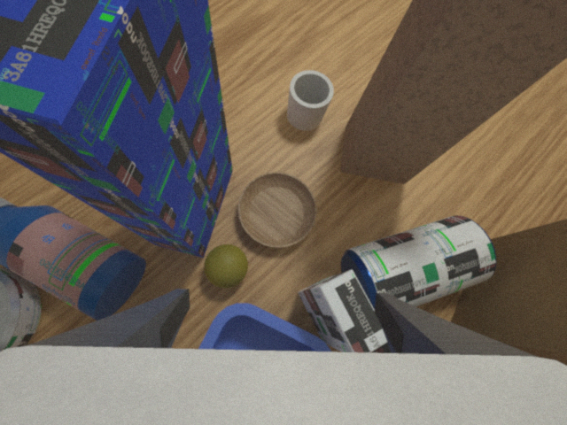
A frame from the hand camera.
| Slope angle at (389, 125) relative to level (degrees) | 90 |
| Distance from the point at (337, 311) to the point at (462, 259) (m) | 0.131 |
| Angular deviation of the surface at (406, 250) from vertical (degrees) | 61 |
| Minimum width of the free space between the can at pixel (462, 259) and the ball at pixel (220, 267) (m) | 0.088 |
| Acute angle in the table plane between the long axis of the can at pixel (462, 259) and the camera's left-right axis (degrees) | 18 |
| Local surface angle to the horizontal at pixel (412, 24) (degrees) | 90 |
